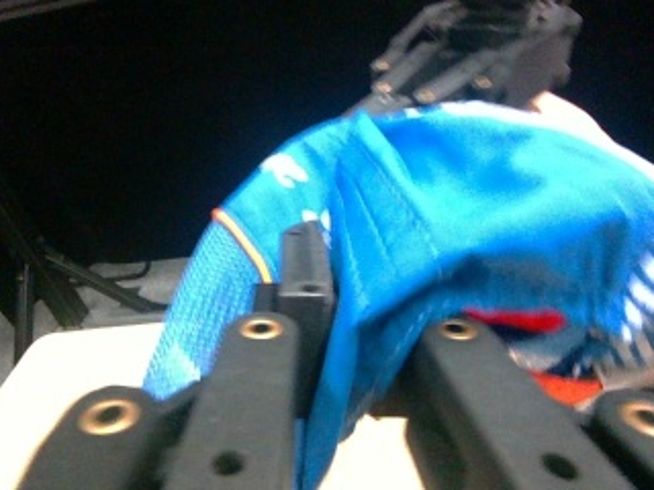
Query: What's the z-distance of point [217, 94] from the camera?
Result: 115.5 cm
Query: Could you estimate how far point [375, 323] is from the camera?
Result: 7.8 cm
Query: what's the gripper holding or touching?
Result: a piece of blue fabric
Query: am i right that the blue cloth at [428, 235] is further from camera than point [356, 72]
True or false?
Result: false
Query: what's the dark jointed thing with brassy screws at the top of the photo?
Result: part of another robot arm or gripper
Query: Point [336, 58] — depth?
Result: 108.9 cm
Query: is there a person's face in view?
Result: no, there isn't
